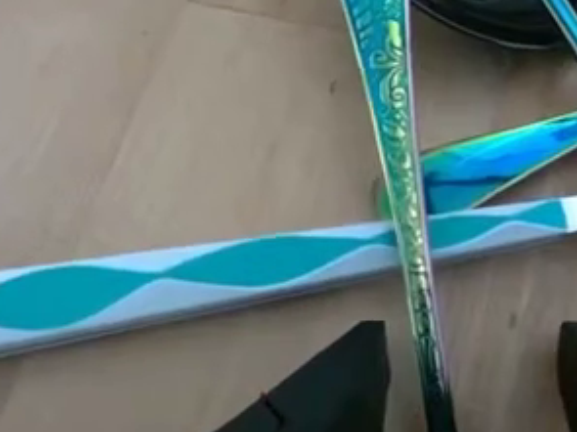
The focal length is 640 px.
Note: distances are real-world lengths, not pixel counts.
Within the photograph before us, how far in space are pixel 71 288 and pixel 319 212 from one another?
0.043 m

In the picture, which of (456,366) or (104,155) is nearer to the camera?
(456,366)

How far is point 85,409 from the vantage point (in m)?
0.110

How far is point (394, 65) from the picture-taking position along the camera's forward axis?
10.3 cm

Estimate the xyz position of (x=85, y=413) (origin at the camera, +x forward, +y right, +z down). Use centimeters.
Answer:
(11.0, -3.3, 3.3)

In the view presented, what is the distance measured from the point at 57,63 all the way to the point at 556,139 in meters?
0.098

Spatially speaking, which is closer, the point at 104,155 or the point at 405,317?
the point at 405,317

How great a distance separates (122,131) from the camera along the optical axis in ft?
0.421

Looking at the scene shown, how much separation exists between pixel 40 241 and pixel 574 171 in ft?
0.321

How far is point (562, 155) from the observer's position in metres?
0.112

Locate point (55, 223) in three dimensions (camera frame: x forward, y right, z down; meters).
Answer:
(0.123, -0.041, 0.002)

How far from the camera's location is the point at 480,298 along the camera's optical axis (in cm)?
10.6

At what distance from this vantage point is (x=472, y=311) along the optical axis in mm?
105

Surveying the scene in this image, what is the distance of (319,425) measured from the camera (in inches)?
2.65

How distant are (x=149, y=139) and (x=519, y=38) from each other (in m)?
0.072

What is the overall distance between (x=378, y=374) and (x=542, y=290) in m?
0.036

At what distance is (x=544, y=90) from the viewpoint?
0.384 ft

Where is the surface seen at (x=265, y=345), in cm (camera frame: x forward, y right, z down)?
(10.9, -0.3, 2.2)

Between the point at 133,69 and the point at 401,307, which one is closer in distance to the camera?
the point at 401,307

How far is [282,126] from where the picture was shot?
0.405ft
